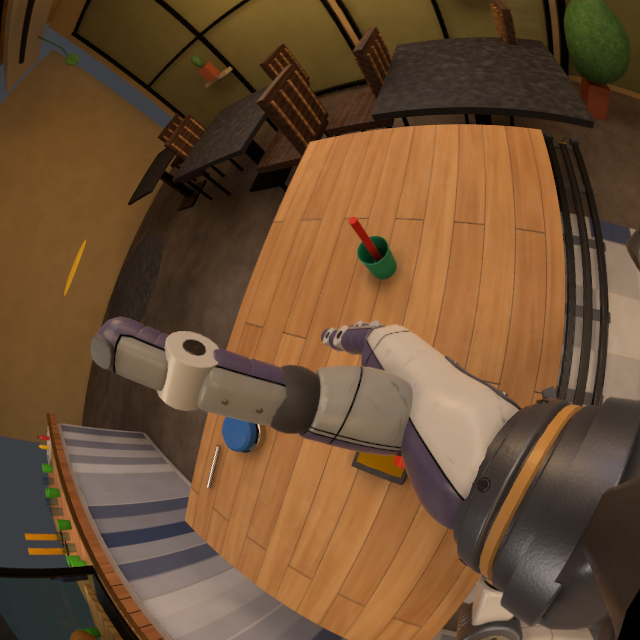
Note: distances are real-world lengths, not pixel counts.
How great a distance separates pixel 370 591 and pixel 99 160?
236.30 inches

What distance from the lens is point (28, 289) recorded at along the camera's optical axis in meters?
2.63

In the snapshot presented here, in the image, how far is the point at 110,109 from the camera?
291.8 centimetres

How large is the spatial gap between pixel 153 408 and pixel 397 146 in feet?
9.46

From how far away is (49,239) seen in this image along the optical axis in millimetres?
2807

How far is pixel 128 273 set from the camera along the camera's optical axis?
189.5 cm

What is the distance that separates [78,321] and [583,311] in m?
6.14

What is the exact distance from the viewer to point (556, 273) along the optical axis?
1.461 ft

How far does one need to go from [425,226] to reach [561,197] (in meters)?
1.29

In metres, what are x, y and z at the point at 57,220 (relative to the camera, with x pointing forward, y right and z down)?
(2.851, -4.363, -1.654)

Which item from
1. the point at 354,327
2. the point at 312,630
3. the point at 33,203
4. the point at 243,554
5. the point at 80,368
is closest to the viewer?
the point at 354,327

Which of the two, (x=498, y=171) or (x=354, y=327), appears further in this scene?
(x=498, y=171)

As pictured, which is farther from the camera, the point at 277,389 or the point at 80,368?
the point at 80,368

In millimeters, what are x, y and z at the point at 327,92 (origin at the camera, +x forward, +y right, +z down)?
(2475, 89, -2699)

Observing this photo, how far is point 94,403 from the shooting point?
335.6 centimetres

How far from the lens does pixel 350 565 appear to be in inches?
18.54

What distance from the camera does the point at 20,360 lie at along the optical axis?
2.57m

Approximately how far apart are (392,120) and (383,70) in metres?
0.32

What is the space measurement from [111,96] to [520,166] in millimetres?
6230

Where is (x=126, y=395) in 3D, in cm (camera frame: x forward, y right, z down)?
(271.3, -238.5, 93.1)

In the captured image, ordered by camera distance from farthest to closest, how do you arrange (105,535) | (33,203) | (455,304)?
1. (33,203)
2. (105,535)
3. (455,304)

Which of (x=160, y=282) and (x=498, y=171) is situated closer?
(x=498, y=171)

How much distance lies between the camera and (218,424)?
78.7 cm
